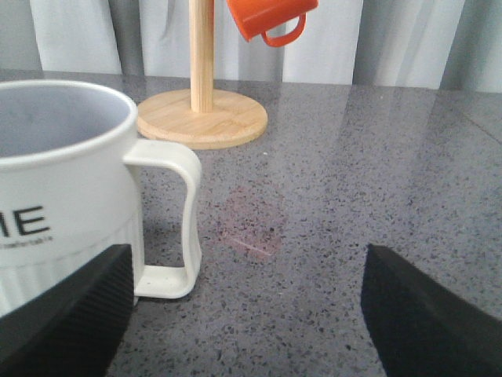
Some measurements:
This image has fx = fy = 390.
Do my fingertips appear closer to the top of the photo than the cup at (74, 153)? no
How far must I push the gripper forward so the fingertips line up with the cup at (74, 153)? 2.2 cm
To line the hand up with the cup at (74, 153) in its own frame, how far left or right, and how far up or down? 5.9 cm to the left, 3.5 cm up
